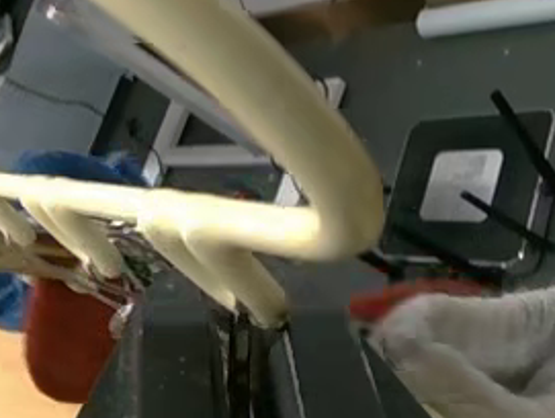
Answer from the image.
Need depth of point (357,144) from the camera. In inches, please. 2.5
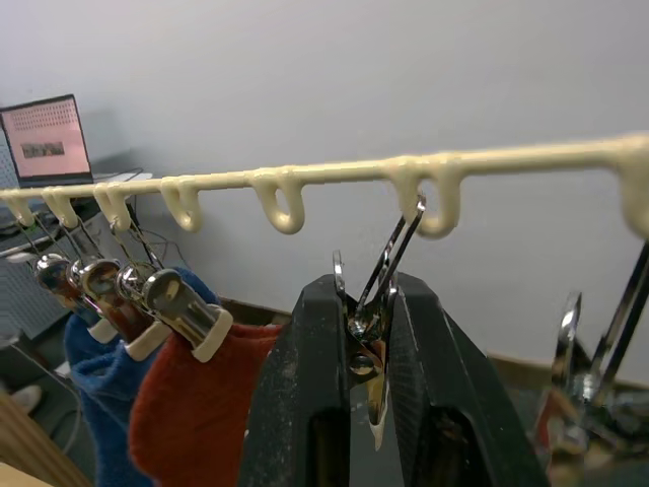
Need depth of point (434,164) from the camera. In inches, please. 3.2
